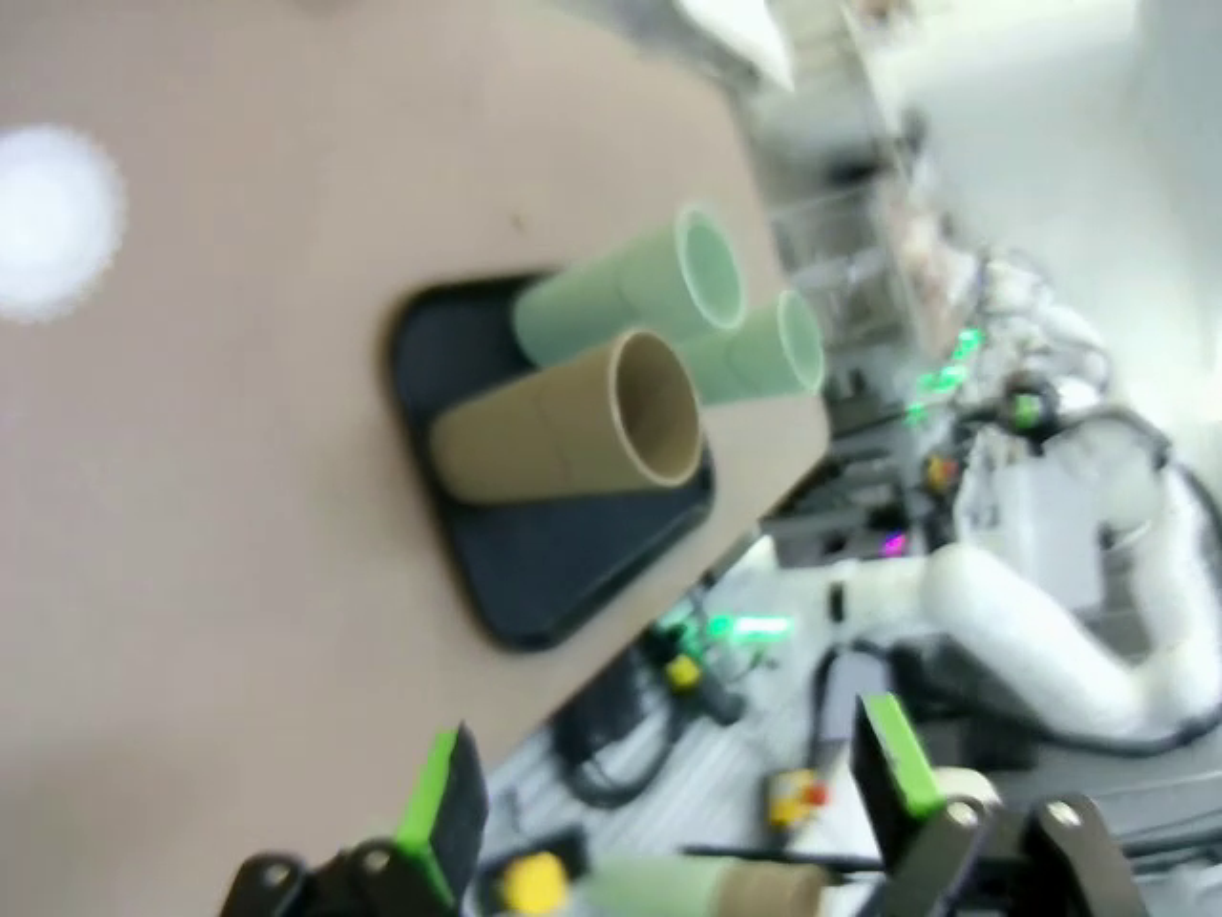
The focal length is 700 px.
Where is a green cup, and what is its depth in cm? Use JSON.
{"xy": [673, 281], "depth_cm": 43.2}
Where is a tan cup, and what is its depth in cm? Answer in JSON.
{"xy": [604, 421], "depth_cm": 34.6}
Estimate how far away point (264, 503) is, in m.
0.346
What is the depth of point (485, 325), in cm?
49.0
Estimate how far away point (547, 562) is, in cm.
51.0
